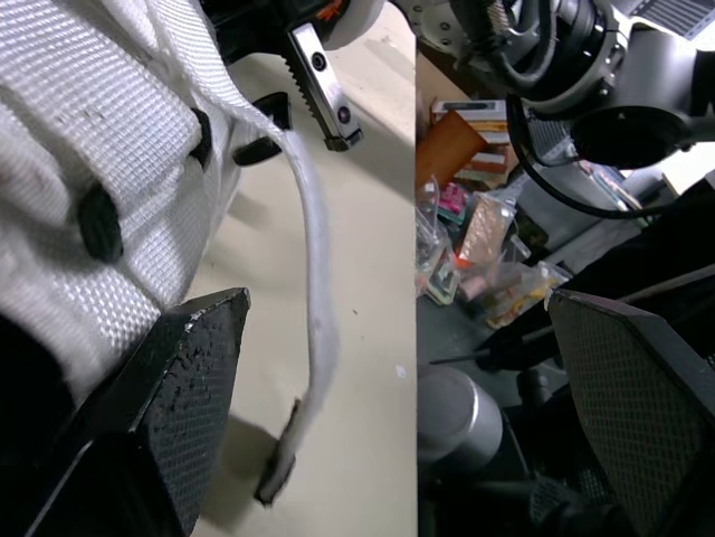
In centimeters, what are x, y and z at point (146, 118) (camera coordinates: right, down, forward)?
(-3.4, -2.4, 7.0)

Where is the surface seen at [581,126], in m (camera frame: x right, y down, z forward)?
(0.132, -0.084, 0.259)

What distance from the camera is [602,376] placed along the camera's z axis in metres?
0.08

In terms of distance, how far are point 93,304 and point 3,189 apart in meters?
0.02

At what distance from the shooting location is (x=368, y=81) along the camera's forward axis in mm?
334

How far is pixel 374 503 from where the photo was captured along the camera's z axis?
0.461ft

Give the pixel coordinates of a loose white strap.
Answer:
(318, 302)

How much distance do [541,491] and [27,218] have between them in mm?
323

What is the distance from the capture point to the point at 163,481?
61mm

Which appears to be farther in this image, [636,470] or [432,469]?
[432,469]

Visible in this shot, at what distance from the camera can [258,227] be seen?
7.02 inches

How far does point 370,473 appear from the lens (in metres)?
0.15

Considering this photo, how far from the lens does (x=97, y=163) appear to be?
0.199 feet

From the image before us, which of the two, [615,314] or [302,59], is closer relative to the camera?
[615,314]

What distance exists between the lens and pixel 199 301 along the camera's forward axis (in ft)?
0.28

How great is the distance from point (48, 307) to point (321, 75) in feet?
0.39

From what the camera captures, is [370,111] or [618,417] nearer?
[618,417]

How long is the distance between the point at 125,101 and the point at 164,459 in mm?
54
